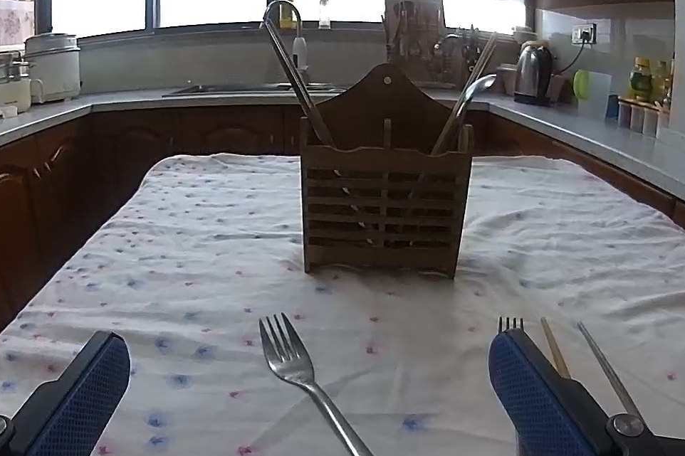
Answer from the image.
Is it false that the kettle at 534,68 sits left of the photo's centre?
Answer: yes
Would turning the camera left reduce the error in centring the kettle at 534,68?
Answer: no
